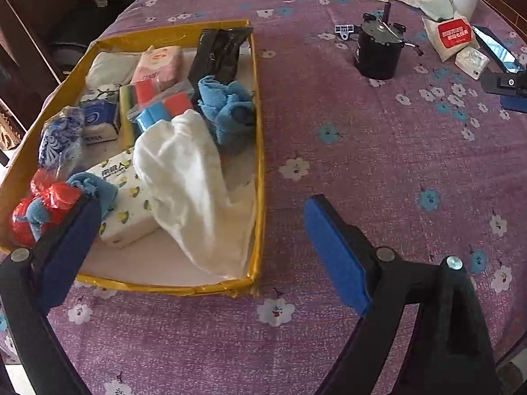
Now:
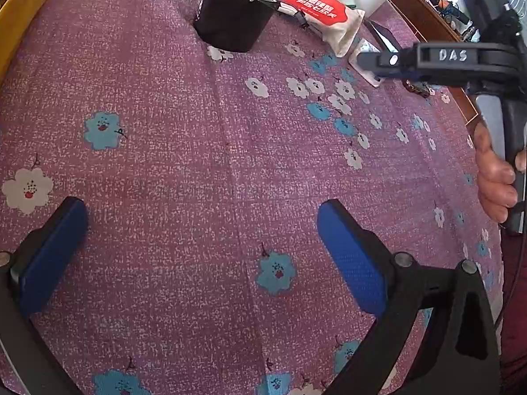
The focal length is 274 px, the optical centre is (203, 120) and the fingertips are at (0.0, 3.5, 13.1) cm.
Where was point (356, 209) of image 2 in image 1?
[473, 165]
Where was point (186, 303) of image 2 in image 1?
[386, 215]
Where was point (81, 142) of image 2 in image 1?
[319, 141]
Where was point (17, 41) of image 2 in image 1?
[258, 90]
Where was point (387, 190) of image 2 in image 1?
[495, 153]
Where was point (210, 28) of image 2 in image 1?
[366, 67]
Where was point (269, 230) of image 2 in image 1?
[423, 177]
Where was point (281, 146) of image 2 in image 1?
[422, 132]
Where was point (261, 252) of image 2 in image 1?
[420, 188]
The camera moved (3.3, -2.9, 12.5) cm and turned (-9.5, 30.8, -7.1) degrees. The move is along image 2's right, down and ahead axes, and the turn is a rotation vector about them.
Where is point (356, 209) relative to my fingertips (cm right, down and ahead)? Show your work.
Match in image 1: (473, 165)
Lens distortion: too large to triangulate
Estimated depth ≈ 15.9 cm
Right of the camera ≈ 10.5 cm
Down from the camera ≈ 6.1 cm
Offset = (right, down, depth) - fingertips = (10.5, 6.1, 15.9) - (0.0, 3.5, 13.1) = (10.5, 2.6, 2.8) cm
Would closing now pinch that exact spot? no
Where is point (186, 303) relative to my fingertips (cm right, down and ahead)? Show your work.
Match in image 1: (386, 215)
Lens distortion: significant, but it mostly cancels in the depth
Corrected for the turn = (386, 215) rotated by (9.5, -30.8, 7.1) degrees = (206, 164)
Disparity in y = 164 - 303 = -139 px
Pixels from centre = 164 - 120 = 44 px
Depth = (focal length · move down - pixels from centre · move ahead) / disparity = (274 · (-2.9) - 44 · 12.5) / (-139) = (-794.6 - 550) / (-139) = -1344.6 / (-139) = 9.7 cm
Right of the camera ≈ -0.7 cm
Down from the camera ≈ 7.7 cm
Offset = (right, down, depth) - fingertips = (-0.7, 7.7, 9.7) - (0.0, 3.5, 13.1) = (-0.7, 4.2, -3.4) cm
Would closing now pinch that exact spot? no
